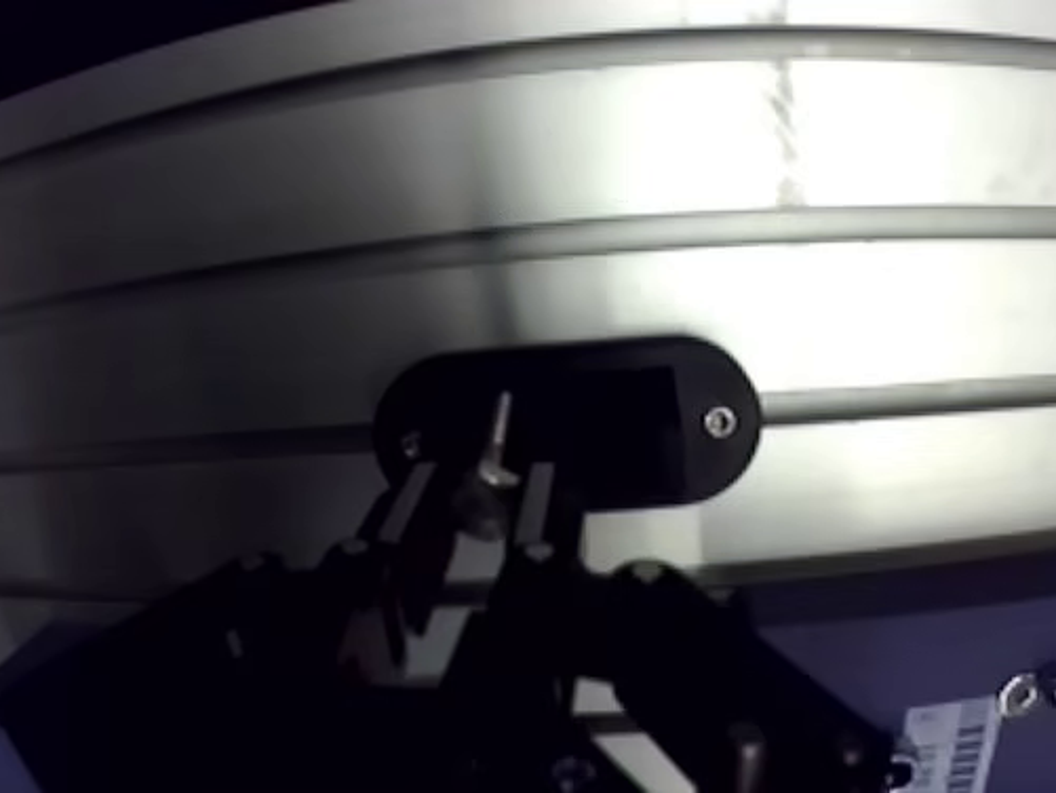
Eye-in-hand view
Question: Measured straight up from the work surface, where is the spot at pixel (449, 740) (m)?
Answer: about 0.139 m

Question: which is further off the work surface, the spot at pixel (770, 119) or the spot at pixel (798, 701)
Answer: the spot at pixel (798, 701)

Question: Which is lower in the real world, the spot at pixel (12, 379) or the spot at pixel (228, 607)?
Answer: the spot at pixel (12, 379)

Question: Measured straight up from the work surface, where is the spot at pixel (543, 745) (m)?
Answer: about 0.138 m

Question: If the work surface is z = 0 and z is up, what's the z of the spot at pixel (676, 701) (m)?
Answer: about 0.112 m

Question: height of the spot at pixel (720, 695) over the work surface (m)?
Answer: about 0.121 m

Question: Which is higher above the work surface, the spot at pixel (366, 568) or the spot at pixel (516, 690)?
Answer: the spot at pixel (516, 690)

